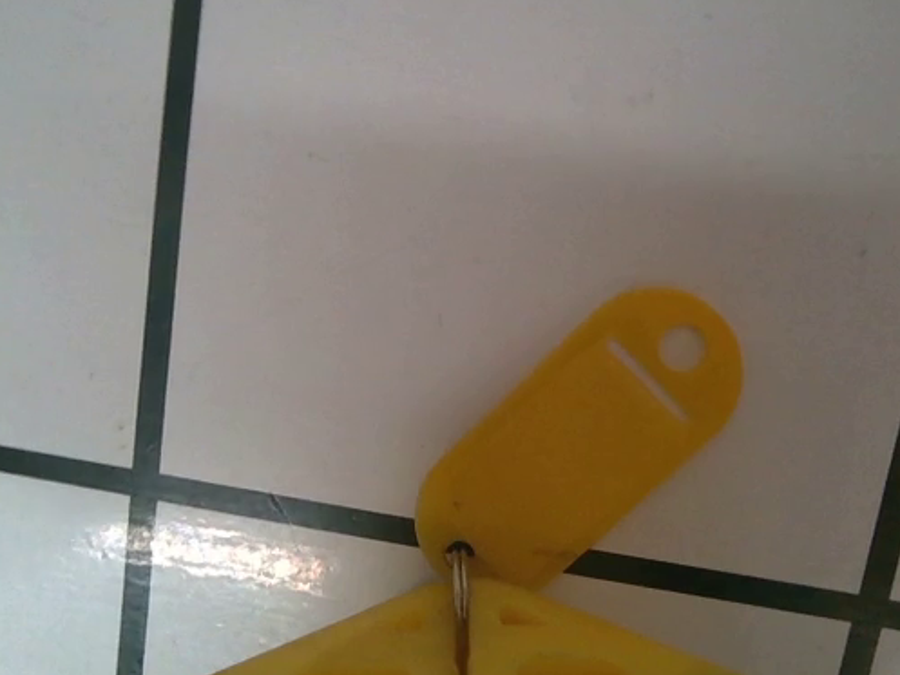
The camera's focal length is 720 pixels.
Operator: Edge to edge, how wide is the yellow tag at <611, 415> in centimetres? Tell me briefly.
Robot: About 2.2 cm, judging by the image.
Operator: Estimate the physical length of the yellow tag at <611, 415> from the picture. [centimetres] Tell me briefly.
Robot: Around 4.4 cm, longest side.
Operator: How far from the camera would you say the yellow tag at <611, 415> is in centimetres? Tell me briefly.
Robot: Looks like 9.2 cm.
